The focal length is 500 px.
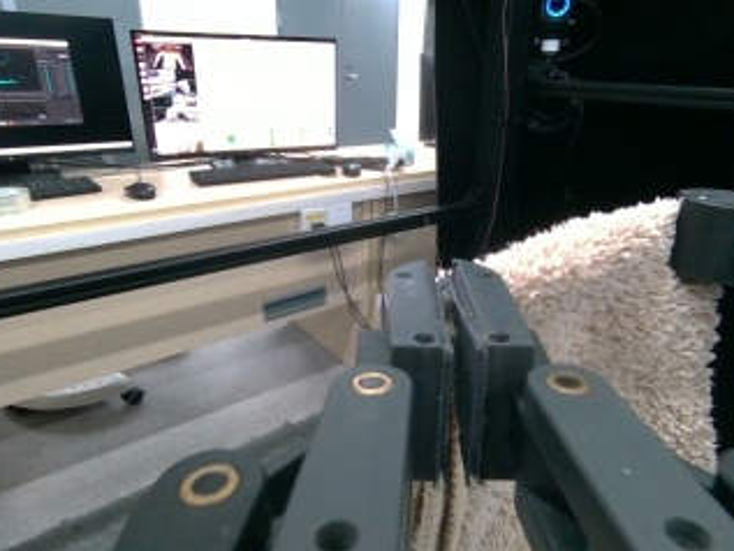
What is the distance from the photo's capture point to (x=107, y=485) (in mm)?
1376

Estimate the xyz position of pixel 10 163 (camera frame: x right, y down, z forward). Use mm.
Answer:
(-997, -315, 1444)

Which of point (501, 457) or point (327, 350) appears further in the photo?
point (327, 350)

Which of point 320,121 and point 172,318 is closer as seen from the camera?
point 172,318

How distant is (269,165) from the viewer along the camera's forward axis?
162.4cm

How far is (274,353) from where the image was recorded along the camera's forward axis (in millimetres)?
1986

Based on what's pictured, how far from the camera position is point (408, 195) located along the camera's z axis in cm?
163.3

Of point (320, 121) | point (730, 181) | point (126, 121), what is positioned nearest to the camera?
point (730, 181)

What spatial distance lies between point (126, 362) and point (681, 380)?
1.371m

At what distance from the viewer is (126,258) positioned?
1190 mm

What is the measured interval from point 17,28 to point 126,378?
1.029 meters

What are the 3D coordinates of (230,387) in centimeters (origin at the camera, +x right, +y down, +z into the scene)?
(-47.4, 39.2, 177.6)

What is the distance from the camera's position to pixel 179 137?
1536mm

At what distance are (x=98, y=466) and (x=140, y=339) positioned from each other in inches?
16.75

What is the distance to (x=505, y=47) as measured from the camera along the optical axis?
3.967ft

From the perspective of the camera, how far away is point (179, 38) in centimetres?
144.1

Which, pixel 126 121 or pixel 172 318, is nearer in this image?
pixel 172 318

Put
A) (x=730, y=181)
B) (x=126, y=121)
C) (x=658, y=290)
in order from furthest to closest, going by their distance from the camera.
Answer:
(x=126, y=121) → (x=730, y=181) → (x=658, y=290)

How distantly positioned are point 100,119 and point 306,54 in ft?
2.111

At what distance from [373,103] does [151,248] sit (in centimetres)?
428.3

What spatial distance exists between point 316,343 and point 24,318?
42.25 inches

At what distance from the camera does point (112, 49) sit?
4.609 ft

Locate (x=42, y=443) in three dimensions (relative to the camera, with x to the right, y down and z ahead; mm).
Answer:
(-961, 499, 1527)
